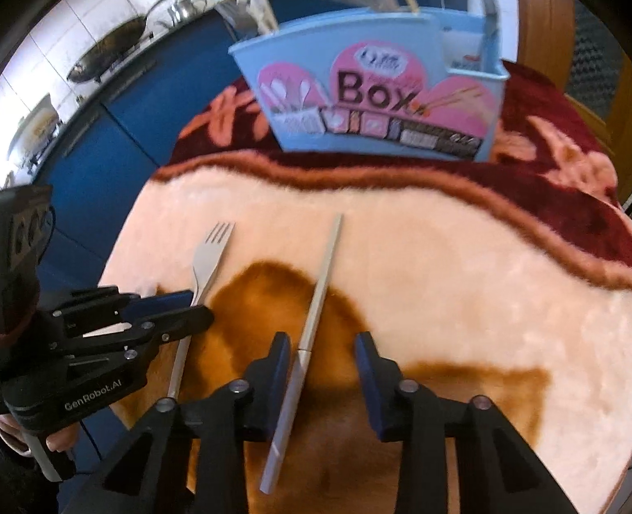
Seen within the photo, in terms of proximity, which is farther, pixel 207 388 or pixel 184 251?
pixel 184 251

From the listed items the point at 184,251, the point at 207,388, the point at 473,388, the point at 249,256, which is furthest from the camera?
the point at 184,251

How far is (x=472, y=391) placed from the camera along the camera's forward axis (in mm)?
94

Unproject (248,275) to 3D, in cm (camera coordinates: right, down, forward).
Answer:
(-4.4, 1.2, 16.2)

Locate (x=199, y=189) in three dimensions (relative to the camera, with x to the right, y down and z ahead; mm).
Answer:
(-115, -68, 225)

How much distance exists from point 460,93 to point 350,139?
9.2 cm

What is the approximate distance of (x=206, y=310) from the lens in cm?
15.0

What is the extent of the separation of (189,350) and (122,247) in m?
0.192

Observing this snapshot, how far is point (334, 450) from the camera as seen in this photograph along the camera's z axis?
10.0cm

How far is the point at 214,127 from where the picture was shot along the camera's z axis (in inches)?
11.44

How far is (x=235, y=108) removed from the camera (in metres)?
0.299

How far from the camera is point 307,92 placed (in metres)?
0.152

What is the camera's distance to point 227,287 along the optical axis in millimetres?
164

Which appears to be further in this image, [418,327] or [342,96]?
[342,96]

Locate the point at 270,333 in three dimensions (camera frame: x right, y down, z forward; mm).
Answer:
(-26, 44, 139)

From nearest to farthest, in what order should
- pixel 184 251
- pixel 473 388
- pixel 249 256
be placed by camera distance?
1. pixel 473 388
2. pixel 249 256
3. pixel 184 251

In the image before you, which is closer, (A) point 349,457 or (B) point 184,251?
(A) point 349,457

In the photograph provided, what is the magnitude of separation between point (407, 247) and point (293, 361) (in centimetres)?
9.0

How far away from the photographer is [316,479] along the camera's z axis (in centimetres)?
9.4

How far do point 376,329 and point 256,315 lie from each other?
7.1 cm

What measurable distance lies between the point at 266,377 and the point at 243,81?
459 mm

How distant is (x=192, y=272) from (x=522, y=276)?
225 mm

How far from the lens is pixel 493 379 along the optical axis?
9.3 cm
